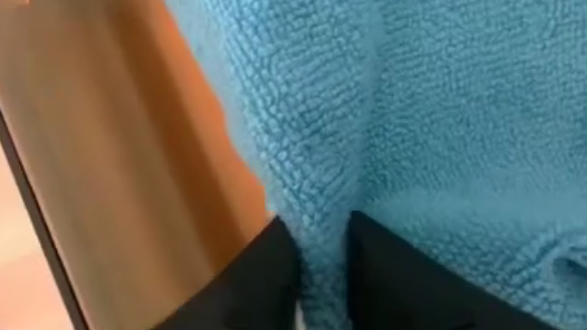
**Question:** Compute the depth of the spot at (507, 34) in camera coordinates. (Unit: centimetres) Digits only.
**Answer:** 10.7

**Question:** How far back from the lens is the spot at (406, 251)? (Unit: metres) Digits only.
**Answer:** 0.085

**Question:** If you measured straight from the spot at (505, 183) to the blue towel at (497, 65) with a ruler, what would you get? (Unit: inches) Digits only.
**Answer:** 1.0

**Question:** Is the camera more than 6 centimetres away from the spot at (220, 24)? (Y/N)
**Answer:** Y

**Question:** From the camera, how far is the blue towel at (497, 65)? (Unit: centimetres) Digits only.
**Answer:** 10.9

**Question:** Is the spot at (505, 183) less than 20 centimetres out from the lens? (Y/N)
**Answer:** Y

